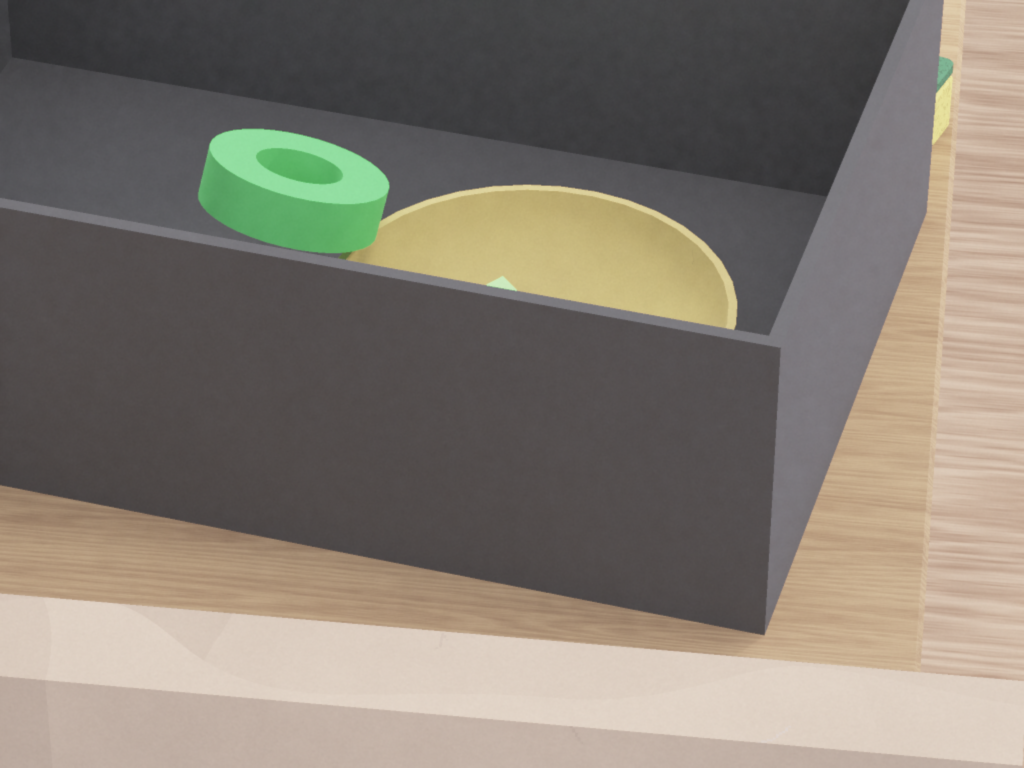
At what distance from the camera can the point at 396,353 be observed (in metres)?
1.33

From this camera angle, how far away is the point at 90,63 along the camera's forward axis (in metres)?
1.63

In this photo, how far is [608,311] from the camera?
4.269 feet

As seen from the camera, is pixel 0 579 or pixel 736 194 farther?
pixel 736 194

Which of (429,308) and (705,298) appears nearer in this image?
(429,308)

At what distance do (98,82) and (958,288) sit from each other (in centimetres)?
151.9

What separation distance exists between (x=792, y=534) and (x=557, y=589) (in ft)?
0.27

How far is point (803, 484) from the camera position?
138.2 centimetres

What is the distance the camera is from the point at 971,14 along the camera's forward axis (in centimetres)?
336.5

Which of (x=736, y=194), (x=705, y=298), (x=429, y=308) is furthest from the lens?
(x=736, y=194)

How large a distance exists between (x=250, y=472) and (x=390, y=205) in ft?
0.66

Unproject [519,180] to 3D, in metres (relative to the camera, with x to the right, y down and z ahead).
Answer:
(0.003, -0.079, 1.568)

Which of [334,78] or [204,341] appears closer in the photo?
[204,341]

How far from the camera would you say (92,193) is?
5.116ft

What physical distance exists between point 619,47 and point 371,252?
0.480 feet

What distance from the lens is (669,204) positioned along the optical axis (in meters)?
1.56

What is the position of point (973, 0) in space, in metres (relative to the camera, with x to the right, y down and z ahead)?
(0.384, -0.320, 3.383)

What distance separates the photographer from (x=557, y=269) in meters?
1.49

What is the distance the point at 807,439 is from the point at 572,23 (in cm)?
24.7

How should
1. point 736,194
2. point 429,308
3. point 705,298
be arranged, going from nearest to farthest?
1. point 429,308
2. point 705,298
3. point 736,194

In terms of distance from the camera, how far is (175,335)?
135.7cm

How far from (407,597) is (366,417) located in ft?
0.21

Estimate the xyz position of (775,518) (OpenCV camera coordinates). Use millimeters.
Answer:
(87, 44, 1337)
